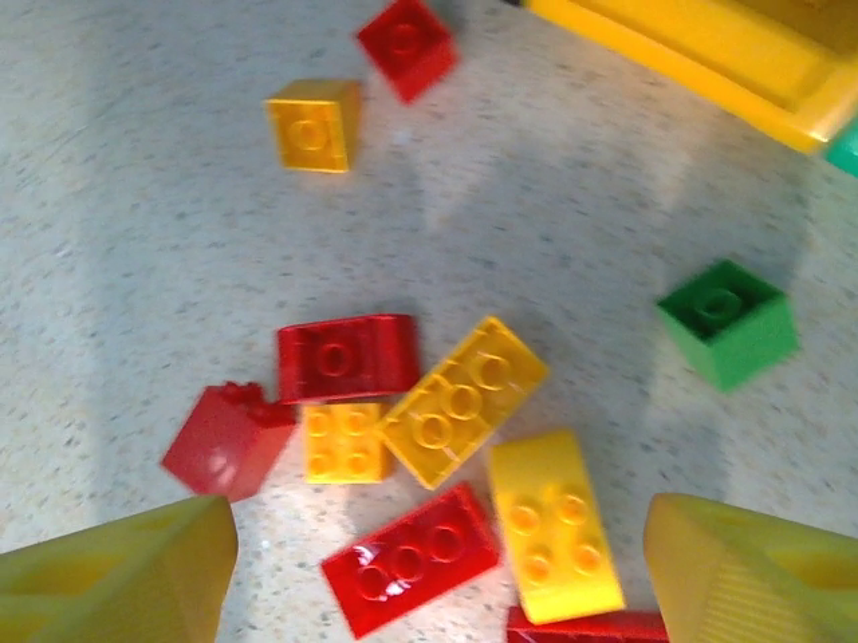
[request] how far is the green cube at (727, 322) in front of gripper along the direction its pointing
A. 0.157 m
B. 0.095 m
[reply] B
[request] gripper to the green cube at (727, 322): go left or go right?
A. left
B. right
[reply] B
